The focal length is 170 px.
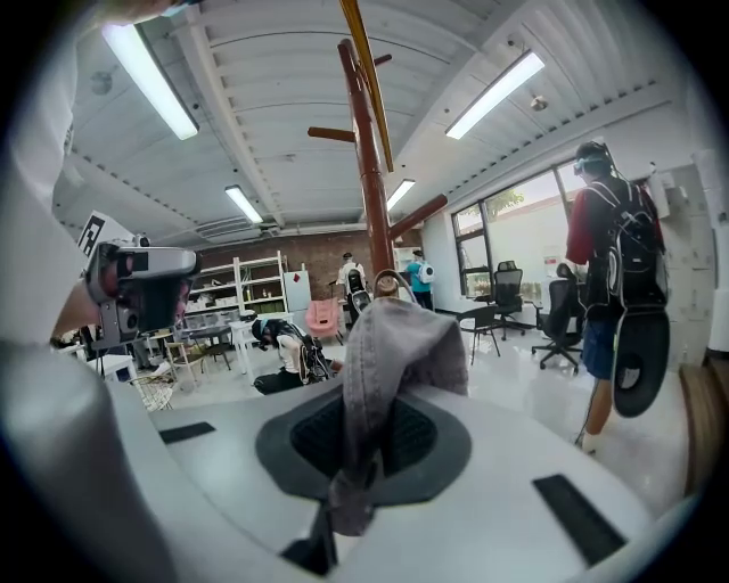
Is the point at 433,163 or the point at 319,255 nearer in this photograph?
the point at 433,163

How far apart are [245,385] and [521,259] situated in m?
4.688

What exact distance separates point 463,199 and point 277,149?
11.728 ft

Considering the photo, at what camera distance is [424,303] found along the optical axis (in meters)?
3.922

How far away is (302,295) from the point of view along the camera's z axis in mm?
3576

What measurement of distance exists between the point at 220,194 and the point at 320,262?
263.0 centimetres

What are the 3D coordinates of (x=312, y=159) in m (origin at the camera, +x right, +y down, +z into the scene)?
(-0.771, -1.855, 1.984)

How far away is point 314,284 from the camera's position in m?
4.219

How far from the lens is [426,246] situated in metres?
4.764

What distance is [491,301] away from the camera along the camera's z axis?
2778 mm

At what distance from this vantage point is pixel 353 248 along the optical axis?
175.35 inches

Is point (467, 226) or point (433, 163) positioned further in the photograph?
point (467, 226)

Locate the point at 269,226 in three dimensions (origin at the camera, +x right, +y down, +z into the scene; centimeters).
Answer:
(-222.8, -151.9, 343.4)

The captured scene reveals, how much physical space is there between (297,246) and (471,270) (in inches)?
166.93

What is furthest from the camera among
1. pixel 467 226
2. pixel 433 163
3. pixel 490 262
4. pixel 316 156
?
pixel 467 226

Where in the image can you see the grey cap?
(399, 343)

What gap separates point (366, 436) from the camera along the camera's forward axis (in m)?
0.083

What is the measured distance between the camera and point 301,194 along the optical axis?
2.818 metres
